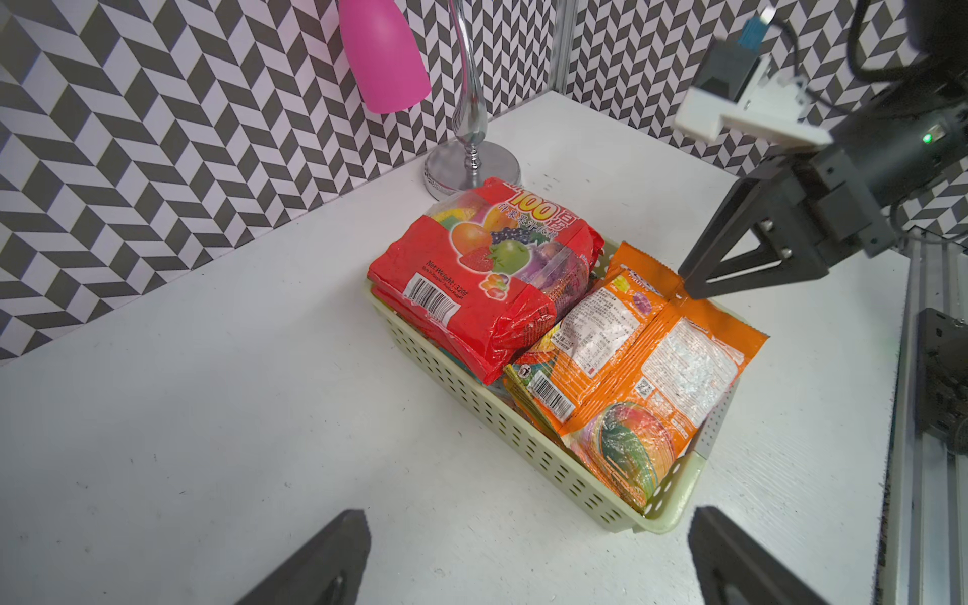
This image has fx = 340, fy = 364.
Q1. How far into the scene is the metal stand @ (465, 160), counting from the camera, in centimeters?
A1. Roughly 51.5 cm.

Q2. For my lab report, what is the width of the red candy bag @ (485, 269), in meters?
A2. Roughly 0.164 m.

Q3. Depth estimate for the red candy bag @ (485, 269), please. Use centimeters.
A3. Roughly 27.9 cm.

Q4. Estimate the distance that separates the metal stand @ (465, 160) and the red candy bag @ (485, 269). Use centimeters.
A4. Roughly 30.6 cm.

